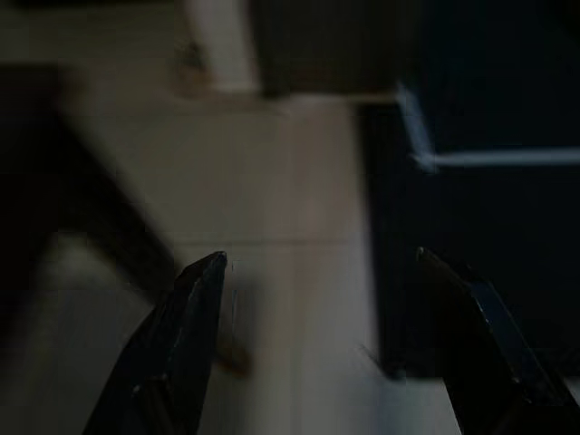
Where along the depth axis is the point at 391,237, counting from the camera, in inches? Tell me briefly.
The camera is separated from the point at 391,237 by 34.9 in.
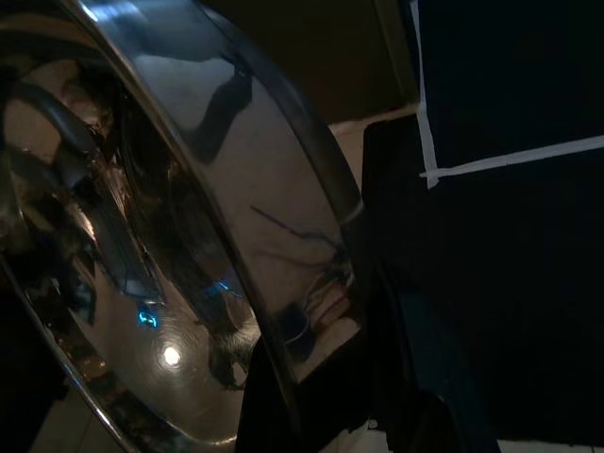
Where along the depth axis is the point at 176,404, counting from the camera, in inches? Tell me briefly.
The camera is separated from the point at 176,404 by 7.2 in.
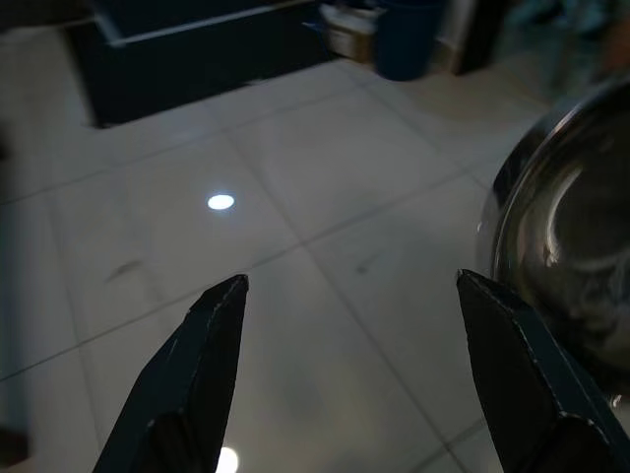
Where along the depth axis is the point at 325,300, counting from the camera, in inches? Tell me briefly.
The camera is separated from the point at 325,300 by 37.7 in.
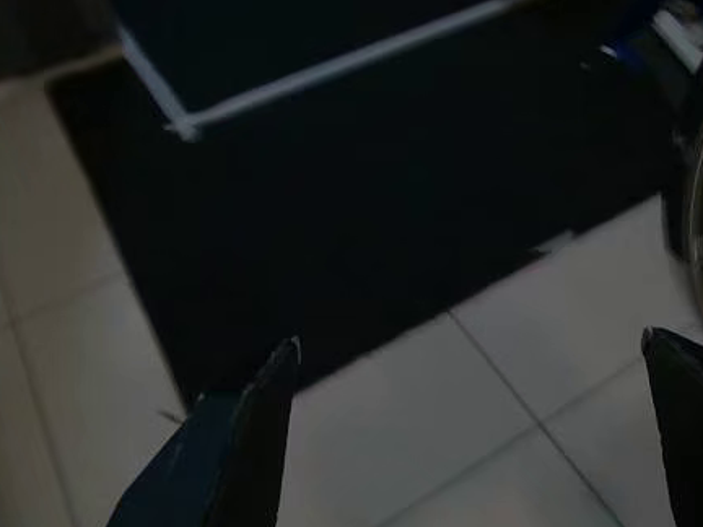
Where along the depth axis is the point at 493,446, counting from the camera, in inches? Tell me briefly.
The camera is separated from the point at 493,446 by 32.6 in.
